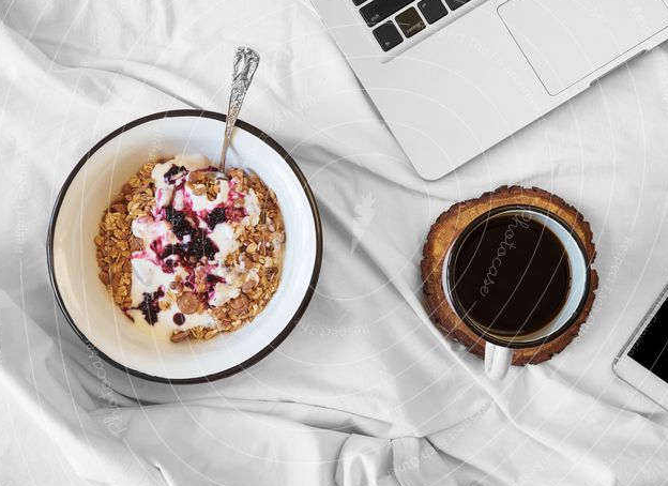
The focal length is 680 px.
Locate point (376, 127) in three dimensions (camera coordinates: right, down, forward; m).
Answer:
(0.03, -0.09, 0.53)

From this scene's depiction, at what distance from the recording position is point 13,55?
0.53 m

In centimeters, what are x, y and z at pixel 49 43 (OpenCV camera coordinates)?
(-22, -16, 55)

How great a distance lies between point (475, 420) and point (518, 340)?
0.10 m

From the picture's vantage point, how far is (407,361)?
0.52 meters

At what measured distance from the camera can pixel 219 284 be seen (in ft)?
1.57

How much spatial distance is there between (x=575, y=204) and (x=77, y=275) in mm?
374

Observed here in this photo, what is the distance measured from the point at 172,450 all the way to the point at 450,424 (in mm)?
211

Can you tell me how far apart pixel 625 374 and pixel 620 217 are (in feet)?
0.40

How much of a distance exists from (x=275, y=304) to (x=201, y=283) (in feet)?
0.18

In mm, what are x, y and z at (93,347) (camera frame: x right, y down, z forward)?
(-159, 69, 454)

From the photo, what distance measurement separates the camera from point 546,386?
513 mm

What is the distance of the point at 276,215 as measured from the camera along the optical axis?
1.61 ft

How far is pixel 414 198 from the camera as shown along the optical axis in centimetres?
53

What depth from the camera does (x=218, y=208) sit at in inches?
18.9

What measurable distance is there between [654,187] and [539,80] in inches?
5.0

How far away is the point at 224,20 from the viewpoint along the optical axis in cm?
54

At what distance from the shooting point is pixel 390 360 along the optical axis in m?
0.52
